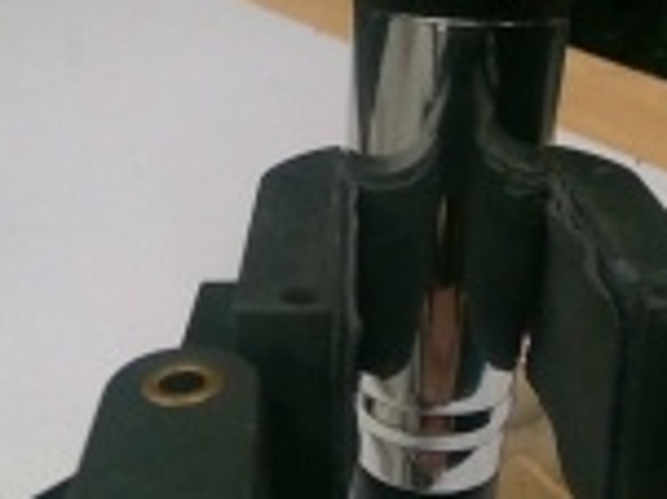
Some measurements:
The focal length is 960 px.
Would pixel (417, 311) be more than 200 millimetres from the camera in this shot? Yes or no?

no

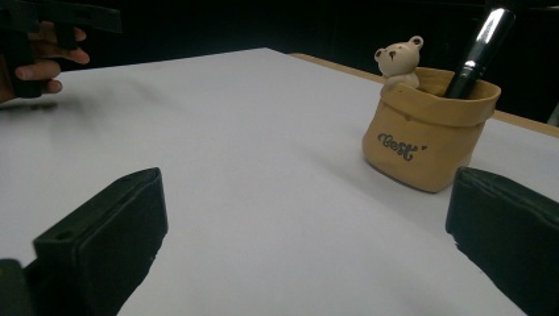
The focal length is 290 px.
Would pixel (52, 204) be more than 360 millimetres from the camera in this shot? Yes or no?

no

